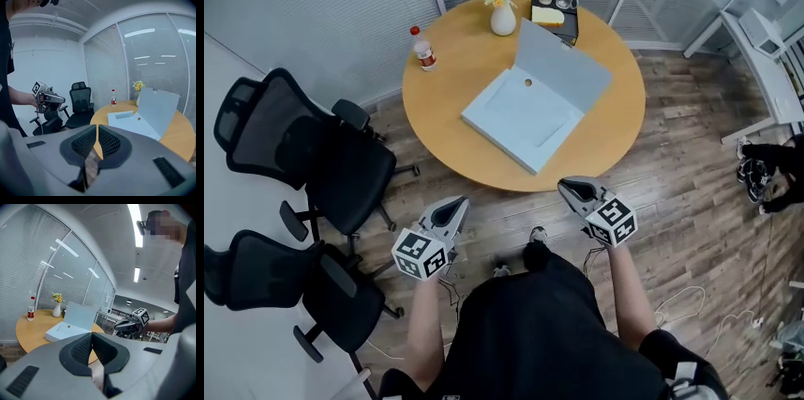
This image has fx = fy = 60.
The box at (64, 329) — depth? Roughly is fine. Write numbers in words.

four hundred sixty-six millimetres

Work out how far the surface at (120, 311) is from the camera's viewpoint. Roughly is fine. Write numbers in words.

four thousand five hundred fifteen millimetres

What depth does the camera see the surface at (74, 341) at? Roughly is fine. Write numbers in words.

sixty-eight millimetres

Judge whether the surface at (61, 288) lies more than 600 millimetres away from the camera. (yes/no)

yes

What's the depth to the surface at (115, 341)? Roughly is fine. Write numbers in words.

sixty-nine millimetres

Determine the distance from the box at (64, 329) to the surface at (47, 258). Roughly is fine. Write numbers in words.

one thousand eighty-five millimetres

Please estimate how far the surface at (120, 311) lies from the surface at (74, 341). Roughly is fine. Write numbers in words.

four thousand eight hundred seventy-four millimetres

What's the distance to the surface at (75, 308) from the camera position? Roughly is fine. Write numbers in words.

five hundred seventy-four millimetres

